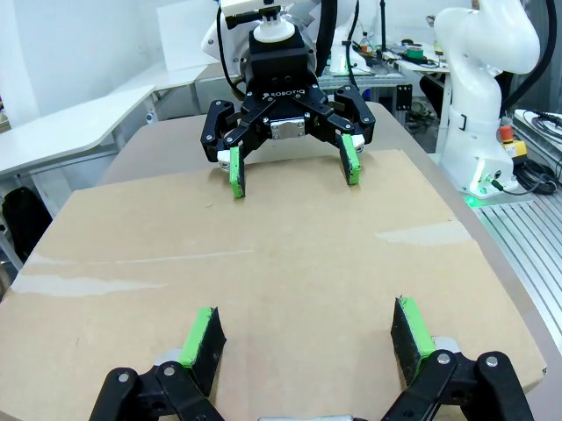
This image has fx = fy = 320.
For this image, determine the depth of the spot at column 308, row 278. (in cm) The depth is 18 cm.
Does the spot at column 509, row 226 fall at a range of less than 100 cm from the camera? yes
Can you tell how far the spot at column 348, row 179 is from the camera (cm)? Its depth is about 26 cm.
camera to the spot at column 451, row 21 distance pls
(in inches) It's 19 in away.
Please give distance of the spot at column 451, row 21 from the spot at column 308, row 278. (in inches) Best guess: 24 in.
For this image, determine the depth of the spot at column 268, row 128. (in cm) Depth: 28 cm.
